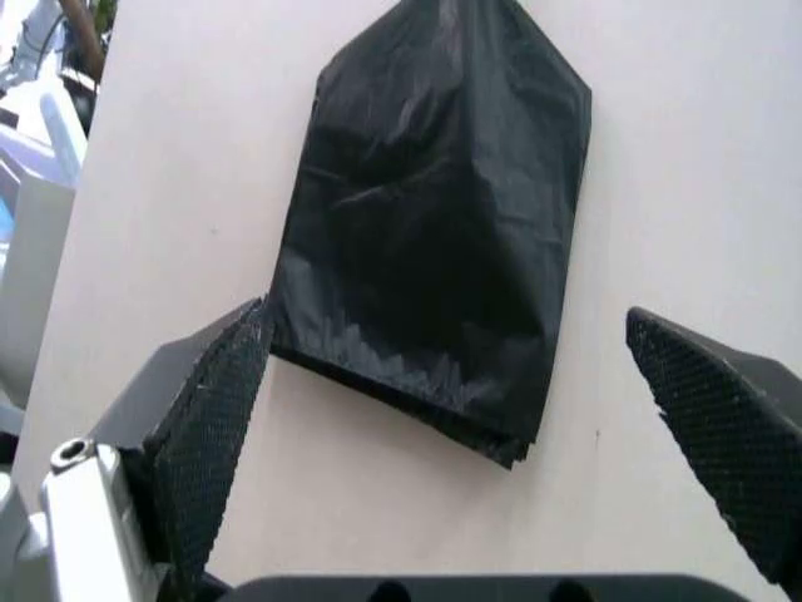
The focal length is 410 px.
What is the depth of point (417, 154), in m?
0.42
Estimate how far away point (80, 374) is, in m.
0.59
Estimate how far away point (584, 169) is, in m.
0.41
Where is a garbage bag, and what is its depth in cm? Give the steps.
Location: (416, 294)
Edges: (295, 190), (569, 245)
Span in pixels = sqrt((569 - 295)**2 + (245 - 190)**2) = 279 px
Real span ~ 29.7 cm
Distance = focal length * real span / span in pixels = 410 * 29.7 / 279 = 43.6 cm
